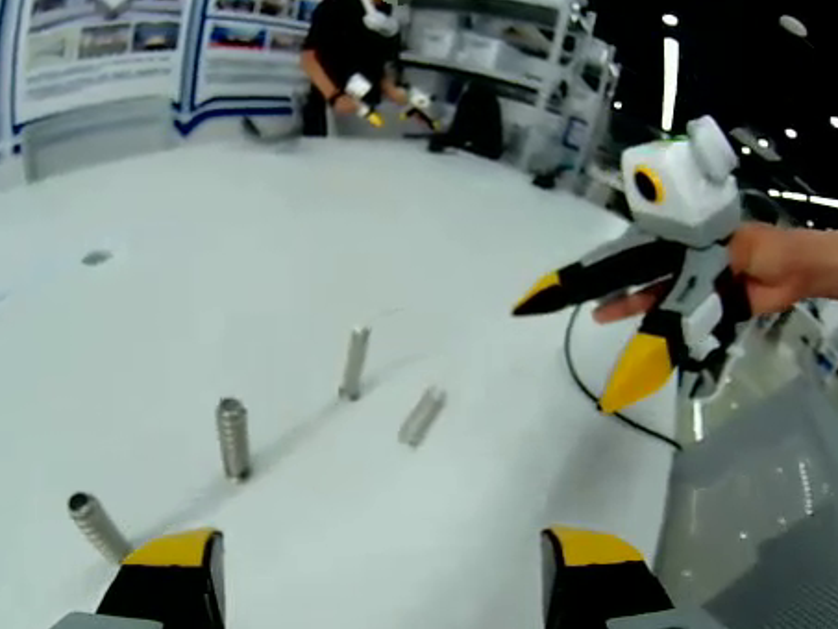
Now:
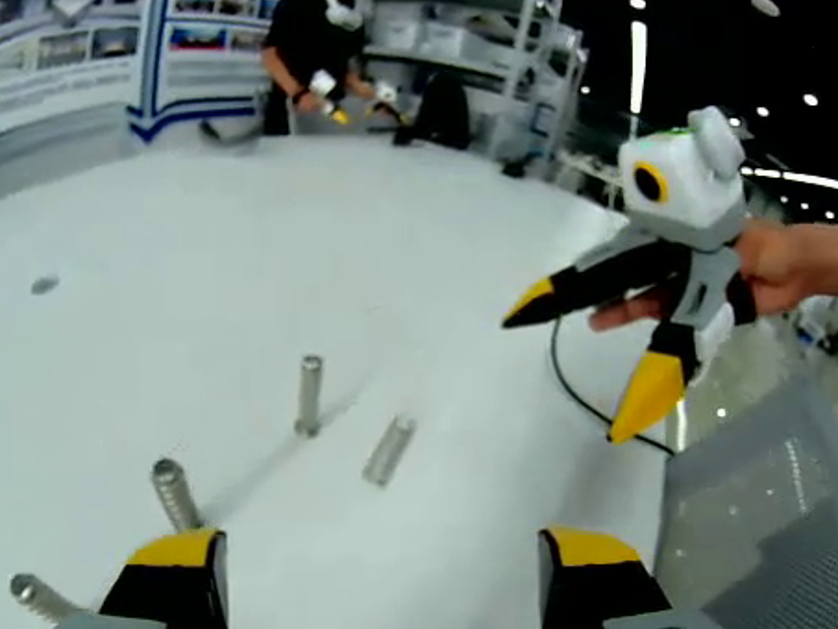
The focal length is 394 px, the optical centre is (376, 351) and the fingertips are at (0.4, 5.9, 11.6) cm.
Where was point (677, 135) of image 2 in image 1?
[675, 142]
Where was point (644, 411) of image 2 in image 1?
[631, 385]
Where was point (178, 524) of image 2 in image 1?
[229, 466]
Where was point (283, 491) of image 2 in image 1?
[326, 446]
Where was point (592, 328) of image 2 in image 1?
[597, 320]
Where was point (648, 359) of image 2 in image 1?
[636, 339]
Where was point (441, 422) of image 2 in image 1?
[466, 399]
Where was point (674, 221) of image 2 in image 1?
[670, 220]
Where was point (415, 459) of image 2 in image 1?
[443, 428]
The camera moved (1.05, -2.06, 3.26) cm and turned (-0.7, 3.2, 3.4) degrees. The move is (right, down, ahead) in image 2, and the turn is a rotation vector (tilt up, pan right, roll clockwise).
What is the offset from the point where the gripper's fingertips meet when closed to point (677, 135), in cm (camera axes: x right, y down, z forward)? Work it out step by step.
In image 1: (675, 142)
Lens distortion: too large to triangulate
Estimated depth ≈ 14.7 cm
Right of the camera ≈ 16.9 cm
Down from the camera ≈ -12.1 cm
Offset = (right, down, depth) − fingertips = (16.9, -12.1, 14.7) − (0.4, 5.9, 11.6) = (16.5, -18.0, 3.1) cm
Between the fingers? no
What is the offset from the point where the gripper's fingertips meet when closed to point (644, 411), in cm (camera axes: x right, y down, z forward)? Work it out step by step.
In image 1: (631, 385)
Lens distortion: too large to triangulate
Estimated depth ≈ 14.4 cm
Right of the camera ≈ 11.9 cm
Down from the camera ≈ 2.7 cm
Offset = (right, down, depth) − fingertips = (11.9, 2.7, 14.4) − (0.4, 5.9, 11.6) = (11.5, -3.2, 2.8) cm
Between the fingers? no
